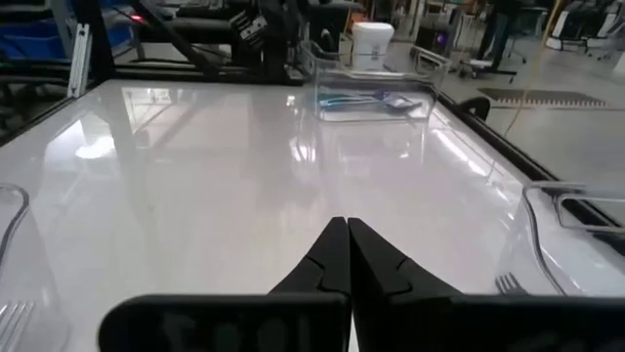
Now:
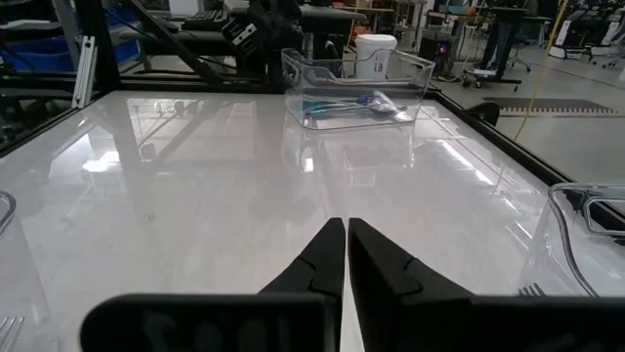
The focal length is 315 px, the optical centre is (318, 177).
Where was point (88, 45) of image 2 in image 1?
[82, 33]
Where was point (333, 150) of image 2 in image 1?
[329, 140]
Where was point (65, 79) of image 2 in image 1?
[59, 67]
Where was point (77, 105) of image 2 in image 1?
[73, 94]
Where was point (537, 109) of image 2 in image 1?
[531, 100]
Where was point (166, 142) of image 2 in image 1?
[162, 130]
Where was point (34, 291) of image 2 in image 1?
[39, 277]
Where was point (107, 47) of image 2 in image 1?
[102, 36]
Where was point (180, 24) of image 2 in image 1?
[174, 11]
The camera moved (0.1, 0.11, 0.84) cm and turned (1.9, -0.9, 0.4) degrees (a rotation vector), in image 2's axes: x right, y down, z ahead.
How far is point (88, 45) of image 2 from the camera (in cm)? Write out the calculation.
In image 1: (82, 33)
Lens distortion: small
Corrected for the turn = (82, 33) rotated by (-1.9, 0.9, -0.4) degrees = (92, 49)
Parallax in x = 92 - 88 = 4 px, too small to triangulate
Depth by eye ≈ 62.4 cm
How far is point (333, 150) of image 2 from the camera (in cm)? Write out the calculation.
In image 1: (329, 140)
Lens distortion: small
Corrected for the turn = (329, 140) rotated by (-1.9, 0.9, -0.4) degrees = (334, 150)
Parallax in x = 334 - 333 = 1 px, too small to triangulate
Depth by eye ≈ 50.1 cm
